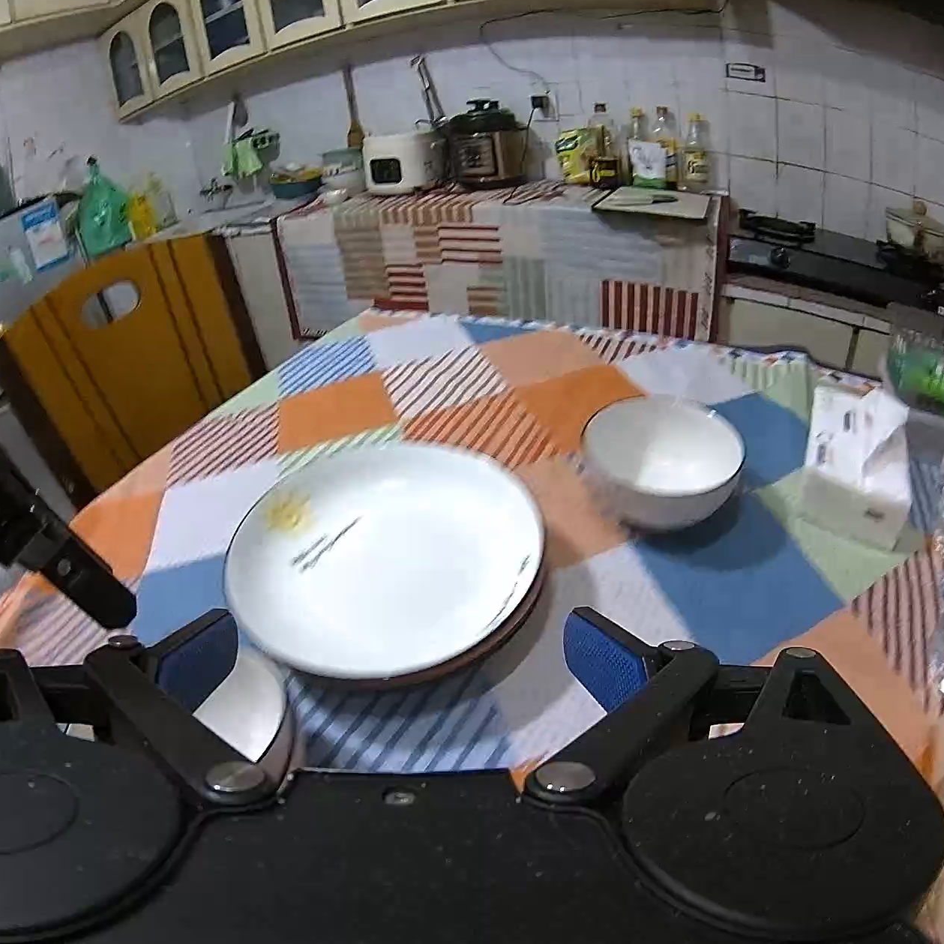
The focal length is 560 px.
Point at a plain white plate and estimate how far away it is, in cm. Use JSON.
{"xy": [375, 563], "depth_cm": 36.4}
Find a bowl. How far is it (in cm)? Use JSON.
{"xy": [662, 458], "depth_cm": 39.9}
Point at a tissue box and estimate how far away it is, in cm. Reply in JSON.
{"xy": [854, 468], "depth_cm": 30.4}
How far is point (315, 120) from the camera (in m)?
1.809
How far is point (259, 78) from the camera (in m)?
1.785
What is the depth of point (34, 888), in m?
0.033
